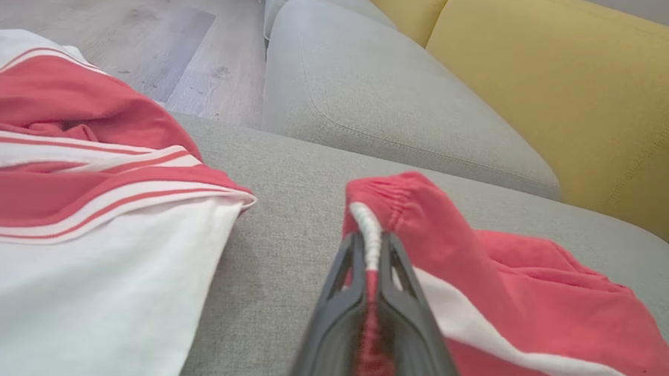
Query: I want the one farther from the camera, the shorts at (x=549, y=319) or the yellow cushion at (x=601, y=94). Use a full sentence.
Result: Checking the shorts at (x=549, y=319) against the yellow cushion at (x=601, y=94), the farther from the camera turns out to be the yellow cushion.
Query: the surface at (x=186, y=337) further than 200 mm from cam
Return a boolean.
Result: False
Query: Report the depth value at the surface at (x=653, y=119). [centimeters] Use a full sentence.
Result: Looking through the camera, the surface at (x=653, y=119) is about 62.0 cm away.
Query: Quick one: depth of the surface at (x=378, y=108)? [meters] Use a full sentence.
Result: The z-distance from the camera to the surface at (x=378, y=108) is 0.616 m.
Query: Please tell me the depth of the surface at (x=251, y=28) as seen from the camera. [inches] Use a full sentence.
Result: The distance between the lens and the surface at (x=251, y=28) is 84.5 in.
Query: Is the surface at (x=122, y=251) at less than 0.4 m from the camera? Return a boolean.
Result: True
